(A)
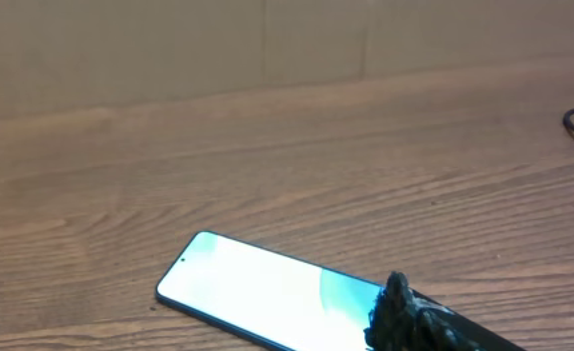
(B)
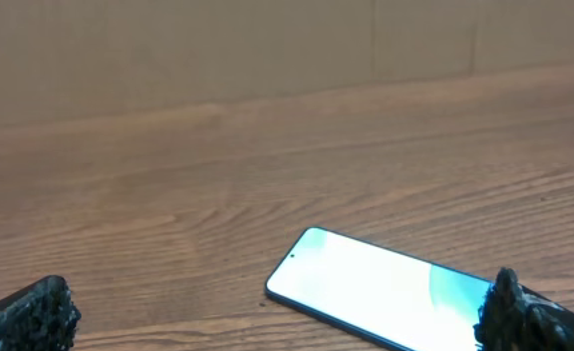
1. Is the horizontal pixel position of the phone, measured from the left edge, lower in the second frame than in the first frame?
No
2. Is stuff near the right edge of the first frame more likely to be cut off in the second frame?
Yes
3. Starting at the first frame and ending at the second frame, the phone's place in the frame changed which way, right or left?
Right
